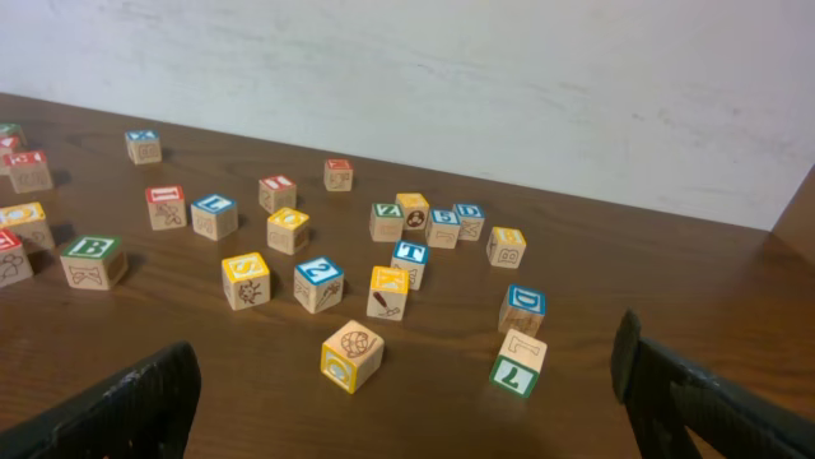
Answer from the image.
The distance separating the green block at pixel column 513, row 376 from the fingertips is 8.9 inches.
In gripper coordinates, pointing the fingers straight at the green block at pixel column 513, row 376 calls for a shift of 3.0 inches to the right and 5.8 inches down.
